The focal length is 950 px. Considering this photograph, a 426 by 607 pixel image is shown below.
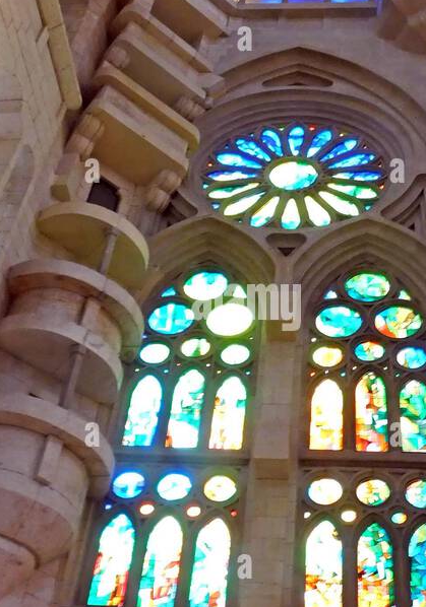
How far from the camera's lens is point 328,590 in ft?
29.0

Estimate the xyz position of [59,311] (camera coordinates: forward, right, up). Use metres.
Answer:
(9.31, -1.48, -0.08)

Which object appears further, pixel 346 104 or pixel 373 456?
pixel 346 104

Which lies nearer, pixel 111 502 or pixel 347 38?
pixel 111 502

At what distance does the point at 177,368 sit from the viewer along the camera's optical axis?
11012mm

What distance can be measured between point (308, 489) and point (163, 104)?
204 inches

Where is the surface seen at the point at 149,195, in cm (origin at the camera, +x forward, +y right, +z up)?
(1199, -78, 134)

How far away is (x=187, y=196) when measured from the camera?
12.8 m

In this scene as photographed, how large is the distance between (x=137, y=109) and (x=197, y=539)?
17.2ft

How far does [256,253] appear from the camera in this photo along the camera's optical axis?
38.9 ft

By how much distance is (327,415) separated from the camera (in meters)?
10.4

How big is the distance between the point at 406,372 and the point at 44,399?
163 inches

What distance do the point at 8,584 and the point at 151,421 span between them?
2835 mm

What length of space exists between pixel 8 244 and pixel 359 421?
13.6 ft

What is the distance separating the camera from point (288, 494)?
9.36 metres

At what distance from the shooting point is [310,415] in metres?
10.4

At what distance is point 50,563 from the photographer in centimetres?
869

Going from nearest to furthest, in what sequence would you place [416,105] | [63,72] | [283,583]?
[283,583]
[63,72]
[416,105]

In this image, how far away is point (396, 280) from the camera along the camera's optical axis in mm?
11761

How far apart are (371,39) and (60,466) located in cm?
919

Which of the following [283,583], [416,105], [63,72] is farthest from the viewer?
[416,105]

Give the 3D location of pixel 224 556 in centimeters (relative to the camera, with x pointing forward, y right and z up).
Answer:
(908, 11, -245)

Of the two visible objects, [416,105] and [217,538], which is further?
[416,105]
